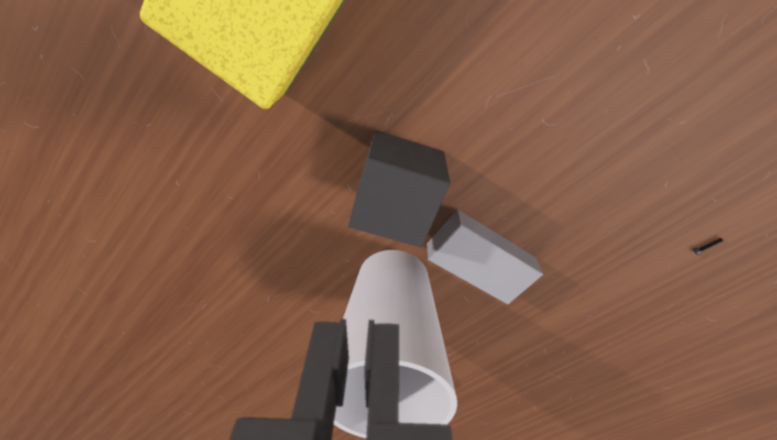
[request] Tell me whether the bolt at pixel 706,246 is left or right of the end effector.
[reply] right
[request] Is the block at pixel 483,258 right of the gripper or left of it?
[reply] right
[request] Say whether the arm needs to shift left or right to align with the cup at pixel 410,306.
[reply] right
[request] Left or right of the gripper: the block at pixel 399,189?
[reply] right
[request] How much further along its pointing direction must the tool tip go to reach the level of the cup at pixel 410,306 (inches)? Just the number.
[reply] 3.0
[request] can u tell if point 202,278 is left or right of gripper
[reply] left
[request] Measure the gap from the fingertips to point 259,328. In inches, please. Just the number.
[reply] 9.1
[request] How far apart sideways are the gripper tips and point 314,250, and in what direction (inches)? Just the number. Use signs: + is right.
[reply] -1.9
